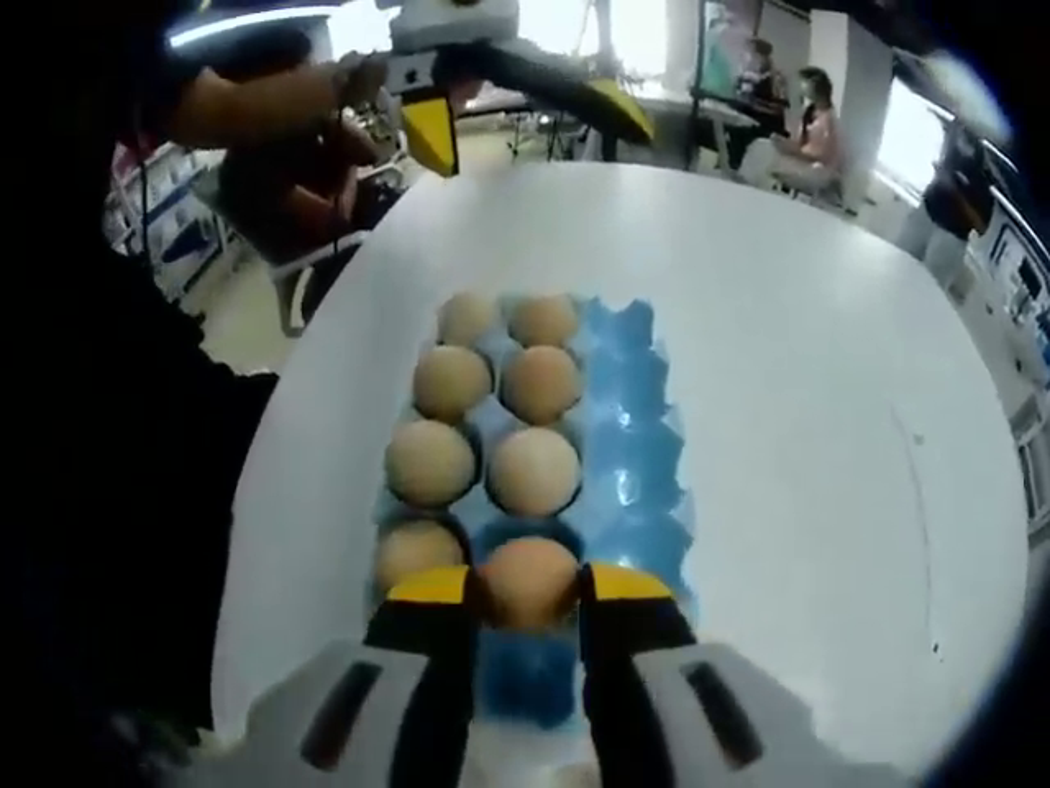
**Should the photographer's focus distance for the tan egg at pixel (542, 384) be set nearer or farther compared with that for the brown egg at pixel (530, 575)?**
farther

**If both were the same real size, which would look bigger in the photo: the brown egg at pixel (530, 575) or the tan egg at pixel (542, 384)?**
the brown egg

